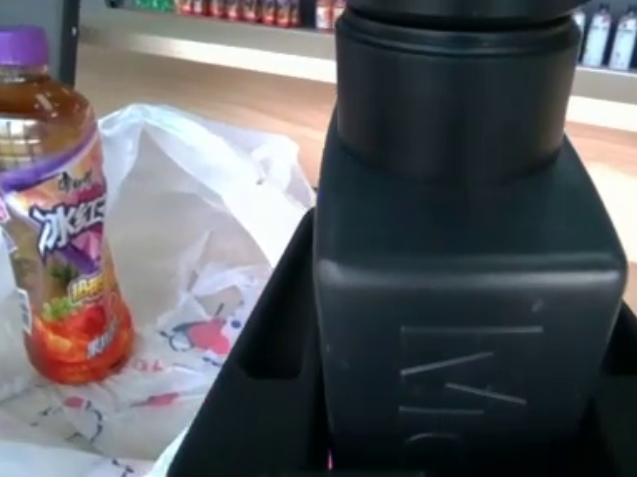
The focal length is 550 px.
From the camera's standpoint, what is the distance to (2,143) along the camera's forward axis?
0.292 metres

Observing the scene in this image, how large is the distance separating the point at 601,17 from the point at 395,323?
1.859 m

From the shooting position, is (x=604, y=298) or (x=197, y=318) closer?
(x=604, y=298)

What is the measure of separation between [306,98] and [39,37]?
1.046 ft

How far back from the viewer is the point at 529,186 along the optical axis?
6.7 centimetres

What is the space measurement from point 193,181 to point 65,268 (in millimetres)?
127

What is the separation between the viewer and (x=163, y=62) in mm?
639

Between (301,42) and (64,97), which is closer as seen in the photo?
(64,97)

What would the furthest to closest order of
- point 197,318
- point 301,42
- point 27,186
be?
point 301,42, point 197,318, point 27,186

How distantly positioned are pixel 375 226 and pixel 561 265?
0.070 feet

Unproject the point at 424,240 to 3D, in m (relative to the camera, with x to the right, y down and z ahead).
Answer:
(0.012, 0.000, 0.061)

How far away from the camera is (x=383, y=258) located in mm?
60

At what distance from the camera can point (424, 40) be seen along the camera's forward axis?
0.200 feet

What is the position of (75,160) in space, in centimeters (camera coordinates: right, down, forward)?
(-12.7, -4.1, 30.7)

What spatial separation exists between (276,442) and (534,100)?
5.3cm

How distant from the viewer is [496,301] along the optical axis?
59 mm

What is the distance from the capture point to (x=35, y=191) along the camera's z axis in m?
0.300

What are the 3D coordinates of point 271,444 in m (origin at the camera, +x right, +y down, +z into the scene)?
(-0.006, 0.026, 0.070)

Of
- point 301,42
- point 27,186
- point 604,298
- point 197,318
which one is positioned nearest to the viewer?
point 604,298

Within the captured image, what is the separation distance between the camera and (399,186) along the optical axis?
69 mm

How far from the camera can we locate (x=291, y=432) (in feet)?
0.233

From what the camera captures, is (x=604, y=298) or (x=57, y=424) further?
(x=57, y=424)
